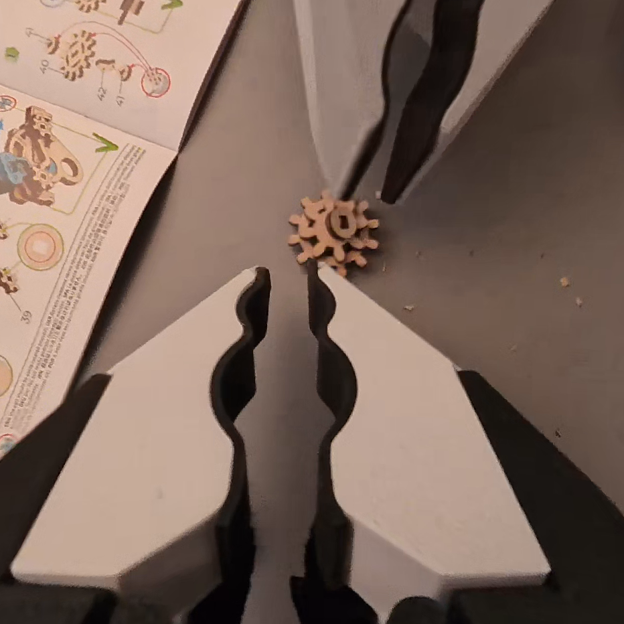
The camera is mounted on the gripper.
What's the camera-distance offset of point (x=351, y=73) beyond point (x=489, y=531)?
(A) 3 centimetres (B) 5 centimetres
(B) 5 centimetres
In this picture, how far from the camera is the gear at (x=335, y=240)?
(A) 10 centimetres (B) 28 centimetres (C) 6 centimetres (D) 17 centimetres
(D) 17 centimetres
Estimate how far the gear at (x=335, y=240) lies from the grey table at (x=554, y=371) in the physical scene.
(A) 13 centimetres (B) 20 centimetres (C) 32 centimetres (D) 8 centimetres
(D) 8 centimetres
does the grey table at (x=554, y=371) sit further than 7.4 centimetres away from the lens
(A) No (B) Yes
(B) Yes
